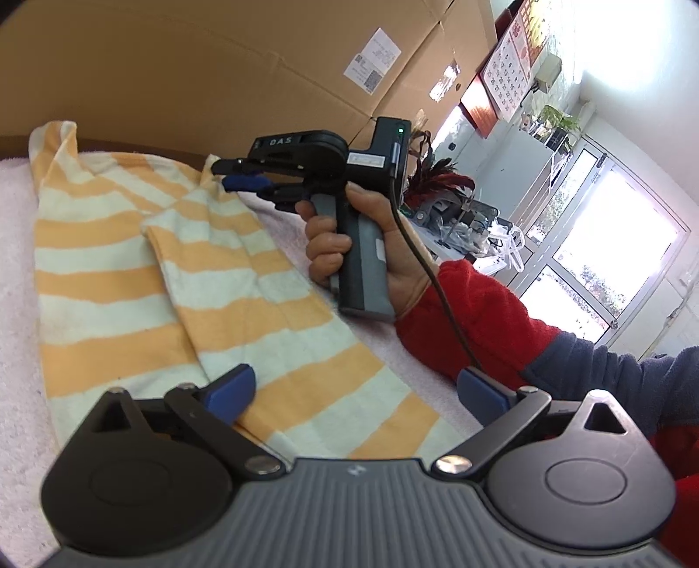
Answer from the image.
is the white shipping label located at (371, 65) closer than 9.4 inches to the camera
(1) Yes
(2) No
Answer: 2
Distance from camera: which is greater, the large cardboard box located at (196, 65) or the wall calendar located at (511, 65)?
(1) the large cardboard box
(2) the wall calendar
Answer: 2
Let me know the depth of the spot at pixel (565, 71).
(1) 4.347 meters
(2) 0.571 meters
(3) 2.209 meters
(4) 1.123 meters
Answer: 4
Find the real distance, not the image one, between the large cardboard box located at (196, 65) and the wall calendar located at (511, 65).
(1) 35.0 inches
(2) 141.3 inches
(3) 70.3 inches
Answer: 1
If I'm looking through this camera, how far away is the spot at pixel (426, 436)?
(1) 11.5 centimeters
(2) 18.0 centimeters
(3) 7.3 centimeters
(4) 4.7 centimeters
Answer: 2
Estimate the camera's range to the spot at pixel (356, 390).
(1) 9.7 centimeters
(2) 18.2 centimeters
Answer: 2
